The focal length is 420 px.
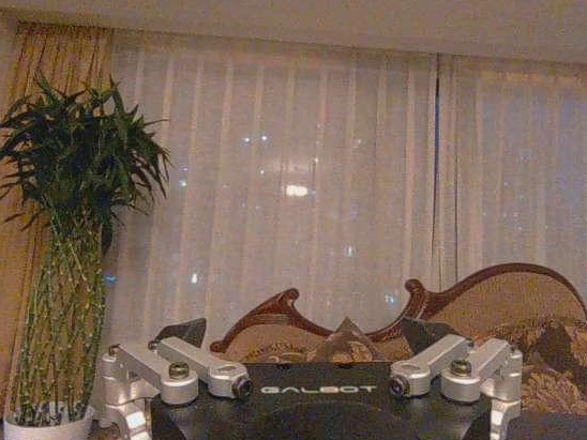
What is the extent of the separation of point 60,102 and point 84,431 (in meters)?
1.371

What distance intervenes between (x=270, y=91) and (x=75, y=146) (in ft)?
4.479

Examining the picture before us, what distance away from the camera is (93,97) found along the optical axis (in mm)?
1720

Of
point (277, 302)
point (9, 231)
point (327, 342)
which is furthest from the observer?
point (9, 231)

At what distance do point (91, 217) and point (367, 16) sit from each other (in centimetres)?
168.8

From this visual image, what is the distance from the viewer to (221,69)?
2691 millimetres

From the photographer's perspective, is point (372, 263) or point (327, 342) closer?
point (327, 342)

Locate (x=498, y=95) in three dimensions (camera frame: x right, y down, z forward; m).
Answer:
(1.333, -0.808, 2.787)

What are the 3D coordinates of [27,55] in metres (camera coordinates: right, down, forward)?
(-1.598, -0.991, 2.503)

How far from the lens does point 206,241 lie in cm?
256.6

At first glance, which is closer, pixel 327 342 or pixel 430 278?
pixel 327 342

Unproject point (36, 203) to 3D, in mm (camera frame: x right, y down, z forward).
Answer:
(-1453, -91, 2349)

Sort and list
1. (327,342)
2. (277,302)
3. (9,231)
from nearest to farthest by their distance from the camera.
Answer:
(327,342) < (277,302) < (9,231)

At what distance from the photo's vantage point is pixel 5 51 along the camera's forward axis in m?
2.464

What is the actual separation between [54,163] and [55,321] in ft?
2.348

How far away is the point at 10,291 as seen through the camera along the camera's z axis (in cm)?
231.4

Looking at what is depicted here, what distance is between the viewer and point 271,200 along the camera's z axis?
102.73 inches

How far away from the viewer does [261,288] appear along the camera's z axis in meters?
2.550

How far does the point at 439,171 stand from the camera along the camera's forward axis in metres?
2.707

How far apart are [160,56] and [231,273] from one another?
1453 mm

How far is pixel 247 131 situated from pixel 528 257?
6.302ft

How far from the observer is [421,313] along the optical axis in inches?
77.88

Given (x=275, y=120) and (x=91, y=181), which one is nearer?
(x=91, y=181)
